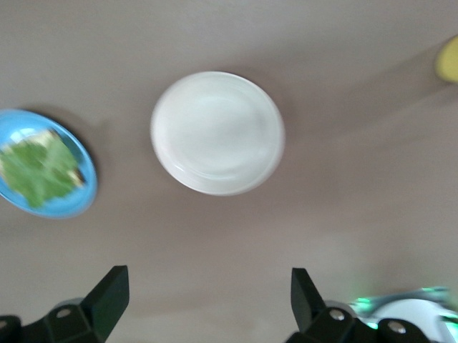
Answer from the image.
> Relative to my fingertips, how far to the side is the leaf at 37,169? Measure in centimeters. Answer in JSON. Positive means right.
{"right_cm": -31.5}
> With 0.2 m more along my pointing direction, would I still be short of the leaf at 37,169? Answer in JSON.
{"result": true}
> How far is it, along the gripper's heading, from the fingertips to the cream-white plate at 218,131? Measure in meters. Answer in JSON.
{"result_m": 0.290}
